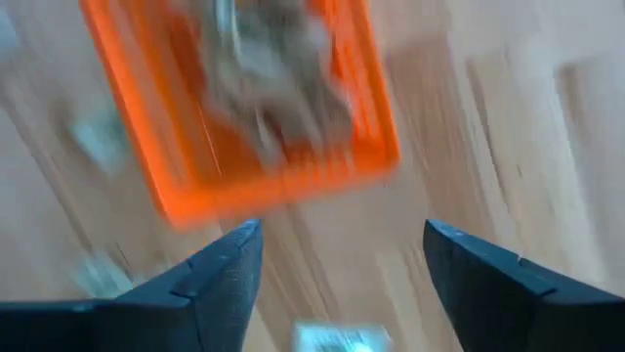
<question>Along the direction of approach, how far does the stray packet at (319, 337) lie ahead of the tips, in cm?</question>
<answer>7.1</answer>
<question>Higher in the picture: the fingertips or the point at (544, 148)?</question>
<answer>the point at (544, 148)</answer>
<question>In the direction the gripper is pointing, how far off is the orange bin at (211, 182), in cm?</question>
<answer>7.7</answer>
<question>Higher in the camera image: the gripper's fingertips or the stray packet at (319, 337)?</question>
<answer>the gripper's fingertips</answer>
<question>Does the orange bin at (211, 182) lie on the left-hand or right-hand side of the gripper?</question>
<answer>left</answer>
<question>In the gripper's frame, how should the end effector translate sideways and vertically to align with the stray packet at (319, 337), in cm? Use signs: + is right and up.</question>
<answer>(-0.9, -12.5)</answer>
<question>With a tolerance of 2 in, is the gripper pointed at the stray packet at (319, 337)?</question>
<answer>nope</answer>
